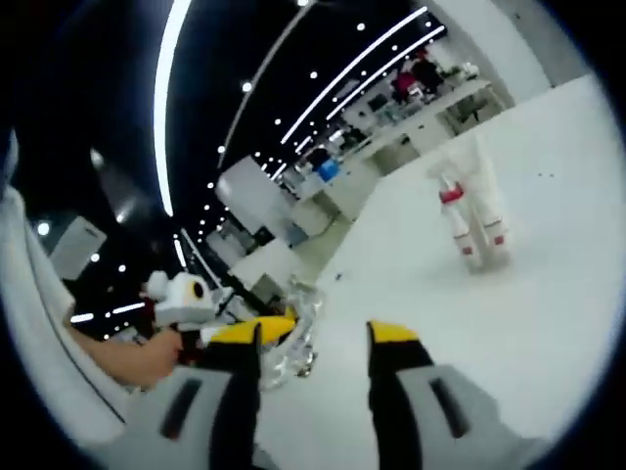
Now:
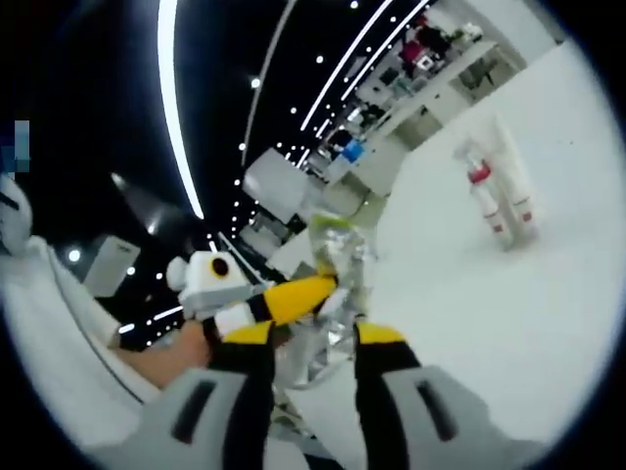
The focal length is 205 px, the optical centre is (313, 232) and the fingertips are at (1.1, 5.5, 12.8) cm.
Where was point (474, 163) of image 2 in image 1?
[448, 182]
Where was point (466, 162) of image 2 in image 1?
[439, 180]
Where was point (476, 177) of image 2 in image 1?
[448, 197]
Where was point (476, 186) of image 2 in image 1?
[448, 206]
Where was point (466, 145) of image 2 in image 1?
[441, 164]
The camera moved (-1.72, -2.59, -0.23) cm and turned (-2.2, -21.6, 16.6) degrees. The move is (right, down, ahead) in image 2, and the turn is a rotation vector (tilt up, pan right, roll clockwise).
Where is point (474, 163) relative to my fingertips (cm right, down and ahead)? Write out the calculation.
Match in image 1: (448, 182)
Lens distortion: too large to triangulate
Depth by eye: about 19.9 cm
Right of the camera: about 21.5 cm
Down from the camera: about -9.2 cm
Offset = (right, down, depth) - fingertips = (21.5, -9.2, 19.9) - (1.1, 5.5, 12.8) = (20.4, -14.7, 7.1) cm
Between the fingers? no
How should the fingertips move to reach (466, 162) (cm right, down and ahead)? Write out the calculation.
Match in image 1: (439, 180)
Lens distortion: too large to triangulate
Depth by eye: about 20.9 cm
Right of the camera: about 20.6 cm
Down from the camera: about -9.5 cm
Offset = (right, down, depth) - fingertips = (20.6, -9.5, 20.9) - (1.1, 5.5, 12.8) = (19.5, -15.0, 8.1) cm
Between the fingers? no
